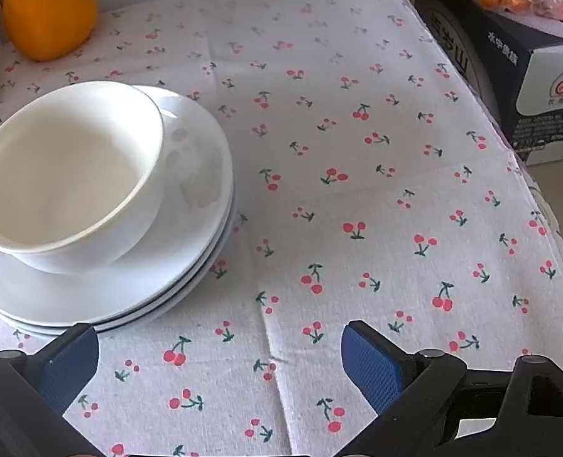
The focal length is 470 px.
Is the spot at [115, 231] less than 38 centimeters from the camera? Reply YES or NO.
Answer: YES.
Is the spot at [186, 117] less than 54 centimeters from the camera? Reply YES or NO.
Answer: YES.
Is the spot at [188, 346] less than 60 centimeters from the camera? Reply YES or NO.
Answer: YES.
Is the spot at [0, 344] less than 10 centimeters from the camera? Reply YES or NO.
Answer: NO.
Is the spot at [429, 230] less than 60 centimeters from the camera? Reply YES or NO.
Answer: YES.
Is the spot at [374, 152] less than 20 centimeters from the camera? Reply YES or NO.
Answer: NO.
